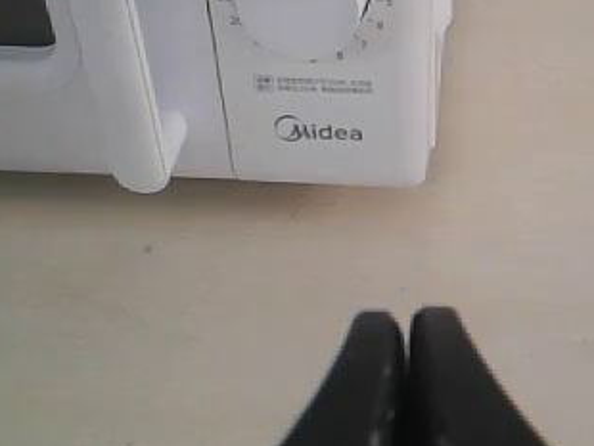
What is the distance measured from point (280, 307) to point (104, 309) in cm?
6.7

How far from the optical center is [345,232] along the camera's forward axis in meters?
0.40

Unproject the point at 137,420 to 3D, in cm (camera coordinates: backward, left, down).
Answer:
(-33.7, 5.3, 6.5)

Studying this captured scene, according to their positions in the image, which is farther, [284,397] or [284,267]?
[284,267]

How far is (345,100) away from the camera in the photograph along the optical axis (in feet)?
1.18

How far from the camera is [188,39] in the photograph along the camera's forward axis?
1.168ft

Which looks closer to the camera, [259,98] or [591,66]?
[259,98]

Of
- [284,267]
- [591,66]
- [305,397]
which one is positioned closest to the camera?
[305,397]

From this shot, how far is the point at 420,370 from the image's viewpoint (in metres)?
0.10

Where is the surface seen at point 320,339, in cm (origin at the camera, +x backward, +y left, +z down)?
(-35.3, -0.9, 4.2)

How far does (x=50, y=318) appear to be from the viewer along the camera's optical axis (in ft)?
1.23

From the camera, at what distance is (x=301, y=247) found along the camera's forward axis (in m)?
0.39

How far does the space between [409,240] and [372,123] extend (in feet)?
0.18

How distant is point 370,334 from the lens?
0.362 ft

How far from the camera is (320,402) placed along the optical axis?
0.09 m

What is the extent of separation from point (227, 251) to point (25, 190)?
0.340 feet

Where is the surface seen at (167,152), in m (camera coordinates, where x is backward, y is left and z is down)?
(-0.367, 0.049, -0.027)

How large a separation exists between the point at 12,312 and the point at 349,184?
0.449ft

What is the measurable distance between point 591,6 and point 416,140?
0.21 metres

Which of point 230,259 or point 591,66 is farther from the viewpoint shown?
point 591,66

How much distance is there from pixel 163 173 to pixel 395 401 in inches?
11.01

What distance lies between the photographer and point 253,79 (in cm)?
36.2

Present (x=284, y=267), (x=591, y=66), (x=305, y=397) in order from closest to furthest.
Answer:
1. (x=305, y=397)
2. (x=284, y=267)
3. (x=591, y=66)
